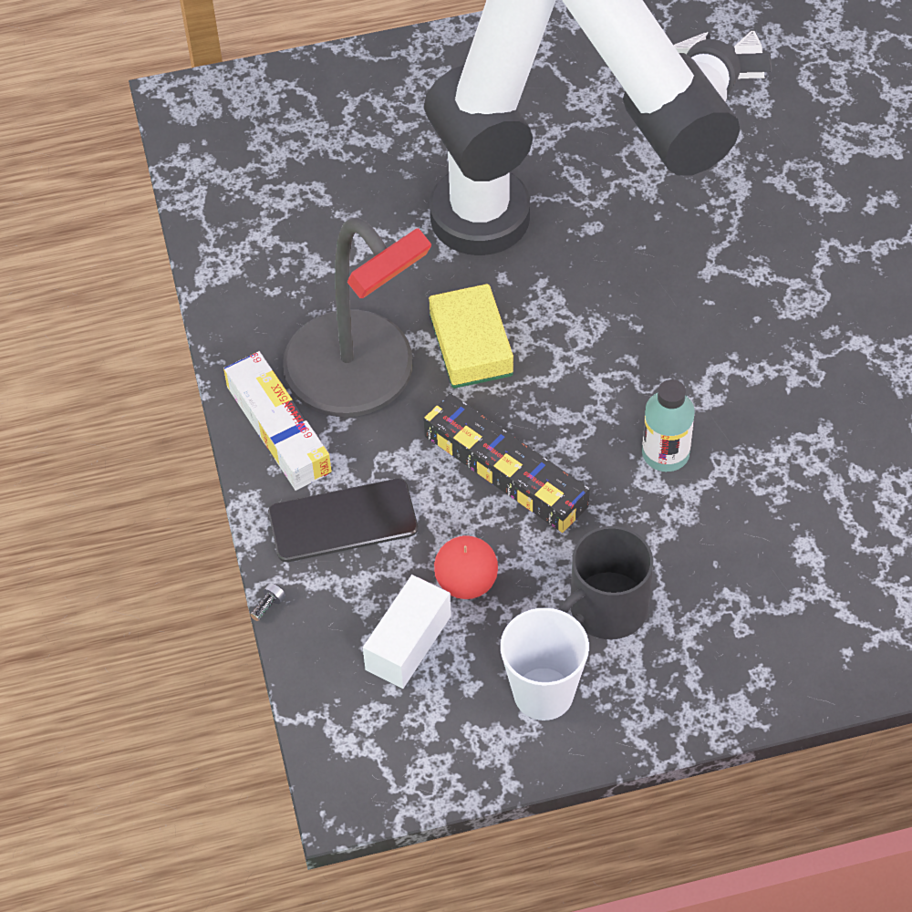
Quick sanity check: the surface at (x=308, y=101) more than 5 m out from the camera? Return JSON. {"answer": false}
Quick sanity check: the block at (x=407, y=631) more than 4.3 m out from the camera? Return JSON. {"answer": false}
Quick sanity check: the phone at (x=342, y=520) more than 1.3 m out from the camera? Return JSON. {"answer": true}
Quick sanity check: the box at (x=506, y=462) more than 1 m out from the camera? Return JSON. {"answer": true}
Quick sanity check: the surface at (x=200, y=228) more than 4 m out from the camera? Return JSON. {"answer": false}
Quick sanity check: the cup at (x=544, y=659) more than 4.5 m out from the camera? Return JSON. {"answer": false}
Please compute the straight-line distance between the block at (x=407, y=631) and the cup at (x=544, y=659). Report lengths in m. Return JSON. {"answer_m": 0.15}
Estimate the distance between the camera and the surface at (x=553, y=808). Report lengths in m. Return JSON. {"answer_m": 2.18}
